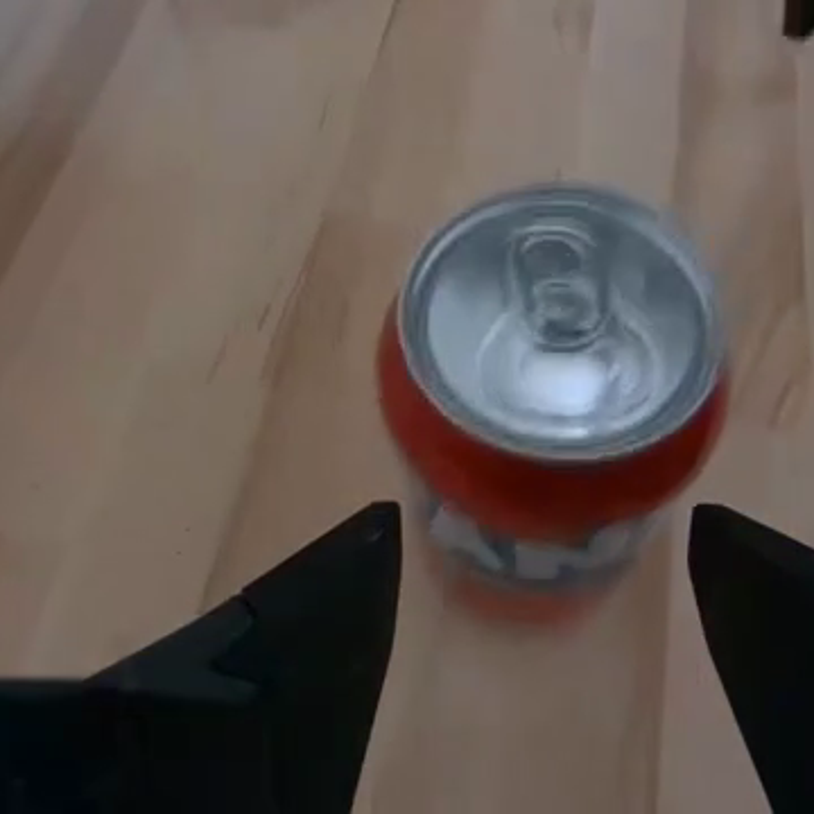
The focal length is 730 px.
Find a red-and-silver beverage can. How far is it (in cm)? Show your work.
Pixel: (552, 340)
Edges: (390, 430), (725, 371)
Span in the image = sqrt((725 - 390)^2 + (430 - 371)^2) = 340 px
Real span: about 5.9 cm
Depth = focal length * real span / span in the image = 730 * 5.9 / 340 = 12.7 cm
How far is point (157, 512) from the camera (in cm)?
23.4
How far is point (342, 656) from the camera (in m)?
0.075
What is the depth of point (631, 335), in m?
0.124
